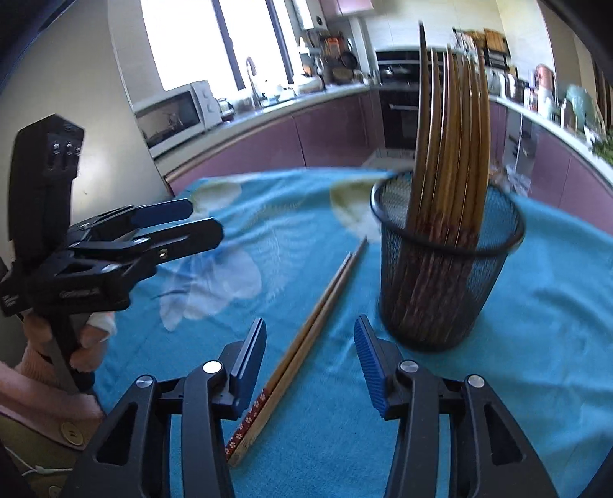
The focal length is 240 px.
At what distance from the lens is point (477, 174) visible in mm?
110

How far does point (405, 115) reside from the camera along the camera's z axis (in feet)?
5.848

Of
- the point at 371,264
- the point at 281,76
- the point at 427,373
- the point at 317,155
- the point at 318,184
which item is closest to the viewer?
the point at 427,373

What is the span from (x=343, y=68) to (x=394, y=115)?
893 mm

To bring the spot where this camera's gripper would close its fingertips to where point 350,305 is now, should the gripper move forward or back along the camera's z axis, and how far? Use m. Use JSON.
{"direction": "forward", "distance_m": 0.059}

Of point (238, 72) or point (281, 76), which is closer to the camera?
point (238, 72)

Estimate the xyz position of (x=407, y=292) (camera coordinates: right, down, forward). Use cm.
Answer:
(5.7, 1.6, 12.6)

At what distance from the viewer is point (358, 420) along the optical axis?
4.79 inches

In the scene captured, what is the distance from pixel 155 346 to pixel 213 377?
7.01 inches

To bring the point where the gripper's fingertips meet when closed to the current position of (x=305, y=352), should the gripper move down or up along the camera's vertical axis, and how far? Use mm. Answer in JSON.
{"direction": "down", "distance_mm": 28}

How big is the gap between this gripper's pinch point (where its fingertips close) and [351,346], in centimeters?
5.0

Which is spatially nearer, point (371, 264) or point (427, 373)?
point (427, 373)

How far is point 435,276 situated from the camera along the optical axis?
10.1 cm

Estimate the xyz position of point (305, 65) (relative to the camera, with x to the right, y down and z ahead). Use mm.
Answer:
(-25, -1902, 1641)

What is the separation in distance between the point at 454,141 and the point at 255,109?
161.8cm

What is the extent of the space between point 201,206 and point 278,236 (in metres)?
0.221

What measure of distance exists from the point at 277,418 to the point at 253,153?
931mm

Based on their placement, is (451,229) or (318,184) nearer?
(451,229)

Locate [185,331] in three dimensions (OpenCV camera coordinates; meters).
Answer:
(-0.120, 0.066, 0.200)

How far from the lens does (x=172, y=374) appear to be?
16.7 centimetres

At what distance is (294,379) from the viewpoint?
152 mm

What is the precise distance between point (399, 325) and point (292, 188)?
10.06 inches

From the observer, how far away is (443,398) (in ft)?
0.205

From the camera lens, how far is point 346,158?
5.434 feet

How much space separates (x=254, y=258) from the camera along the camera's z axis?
25.8 centimetres

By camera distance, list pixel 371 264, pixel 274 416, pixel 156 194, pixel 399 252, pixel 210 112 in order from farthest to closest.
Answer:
pixel 210 112
pixel 156 194
pixel 371 264
pixel 274 416
pixel 399 252

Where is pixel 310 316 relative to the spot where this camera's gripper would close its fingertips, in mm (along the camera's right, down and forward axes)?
(0, 6, 57)
